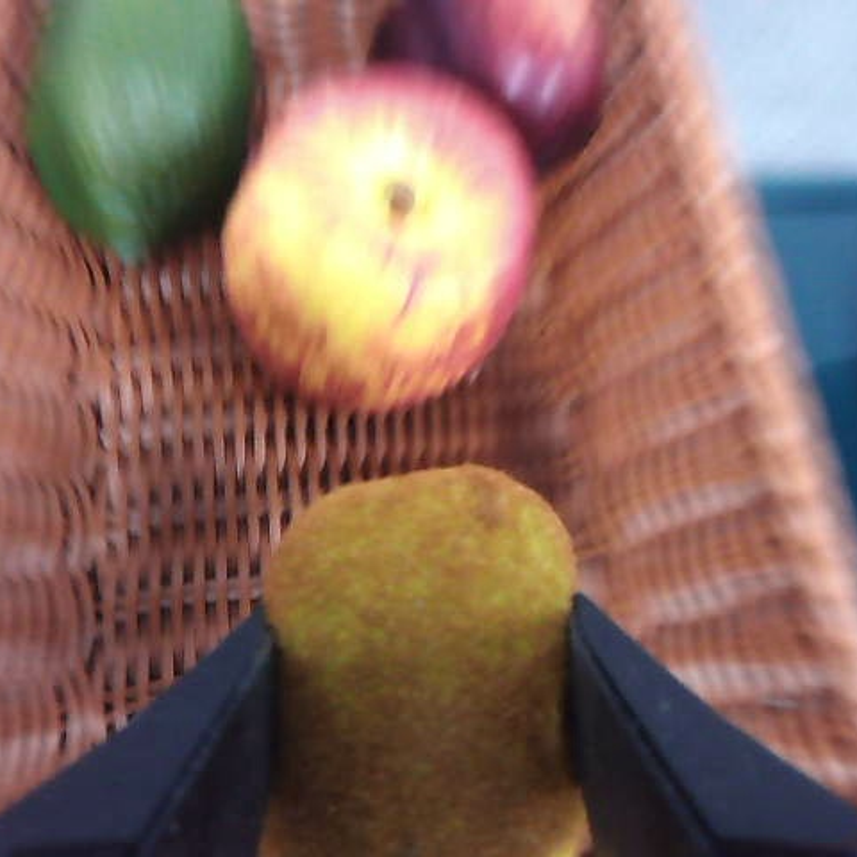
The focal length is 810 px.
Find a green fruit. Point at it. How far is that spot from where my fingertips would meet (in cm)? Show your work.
Where the fingertips would meet: pixel (432, 624), depth ≈ 12.3 cm
Green fruit: pixel (140, 88), depth ≈ 18.9 cm
Forward = object depth − fingertip depth = 18.9 − 12.3 = 6.6 cm
Right of the fingertips ≈ -6.7 cm
Down from the fingertips ≈ -10.9 cm
Straight-line distance = √(forward² + right² + down²) = √(6.6² + (-6.7)² + (-10.9)²) = 14.4 cm
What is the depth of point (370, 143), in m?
0.17
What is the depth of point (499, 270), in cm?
17.6
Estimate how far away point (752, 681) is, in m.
0.18
